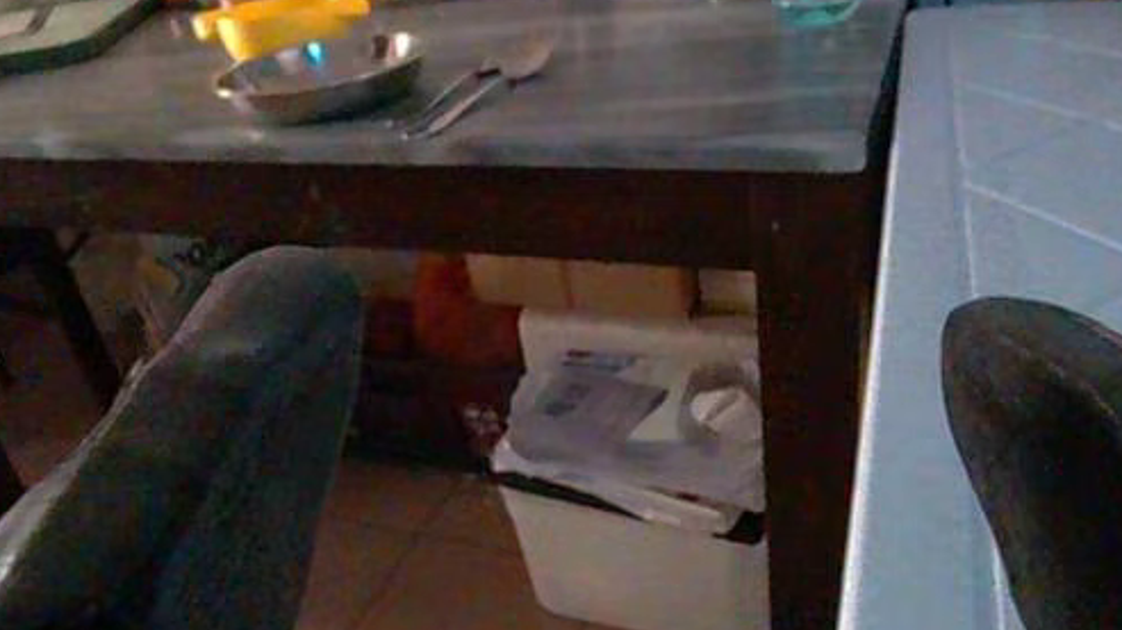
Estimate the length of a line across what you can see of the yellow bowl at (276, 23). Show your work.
Real size ≈ 13.6 cm
Opposite edges: (203, 40), (370, 2)
Size in pixels = √((370 − 203)² + (40 − 2)²) = 171 px
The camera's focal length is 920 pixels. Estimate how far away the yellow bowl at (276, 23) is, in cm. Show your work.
Depth = focal length × real size / size in pixels = 920 × 13.6 / 171 = 73.2 cm
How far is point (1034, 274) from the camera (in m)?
0.322
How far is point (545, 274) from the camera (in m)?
1.155
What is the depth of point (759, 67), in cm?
60.2
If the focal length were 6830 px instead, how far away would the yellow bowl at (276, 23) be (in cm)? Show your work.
Depth = focal length × real size / size in pixels = 6830 × 13.6 / 171 = 543.2 cm
